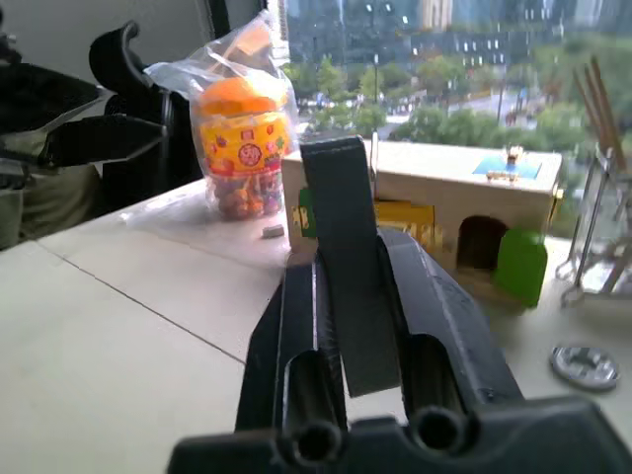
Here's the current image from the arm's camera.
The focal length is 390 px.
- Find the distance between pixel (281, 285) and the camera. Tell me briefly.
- Somewhere near 8.8 centimeters.
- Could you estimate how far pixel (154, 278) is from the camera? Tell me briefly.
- 47.9 centimeters or so.
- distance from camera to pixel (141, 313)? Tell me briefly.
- Close to 41.7 centimeters.
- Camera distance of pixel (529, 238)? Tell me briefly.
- Pixel (529, 238) sits about 32.5 centimeters away.
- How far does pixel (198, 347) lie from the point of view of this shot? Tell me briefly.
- It's 36.7 centimeters away.
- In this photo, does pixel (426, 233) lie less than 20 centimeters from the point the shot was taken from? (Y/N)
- N
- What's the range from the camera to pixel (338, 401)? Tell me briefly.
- Approximately 6.9 centimeters.
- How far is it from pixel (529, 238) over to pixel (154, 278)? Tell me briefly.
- 41.5 centimeters or so.
